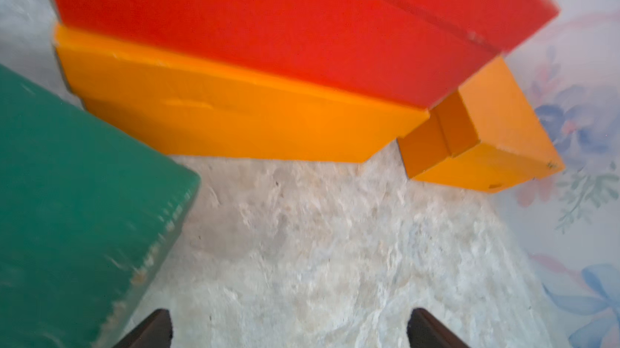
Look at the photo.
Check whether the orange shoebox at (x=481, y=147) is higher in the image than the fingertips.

Yes.

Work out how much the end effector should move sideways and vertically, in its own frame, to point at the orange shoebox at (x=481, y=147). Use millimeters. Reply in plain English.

Aligning the claw with the orange shoebox at (x=481, y=147) in the end effector's frame takes 256 mm right and 30 mm down.

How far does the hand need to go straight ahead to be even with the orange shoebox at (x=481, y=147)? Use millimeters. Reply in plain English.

The orange shoebox at (x=481, y=147) lies ahead of the gripper tips, along the gripper axis, by 255 mm.

